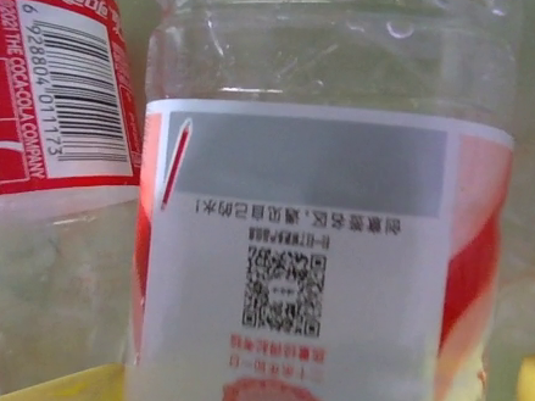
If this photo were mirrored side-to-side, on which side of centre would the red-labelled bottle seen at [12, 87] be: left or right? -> right
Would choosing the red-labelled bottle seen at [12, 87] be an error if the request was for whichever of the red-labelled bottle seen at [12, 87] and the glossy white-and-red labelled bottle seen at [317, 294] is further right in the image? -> yes
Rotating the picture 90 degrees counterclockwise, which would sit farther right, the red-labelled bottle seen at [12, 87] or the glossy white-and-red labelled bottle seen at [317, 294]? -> the glossy white-and-red labelled bottle
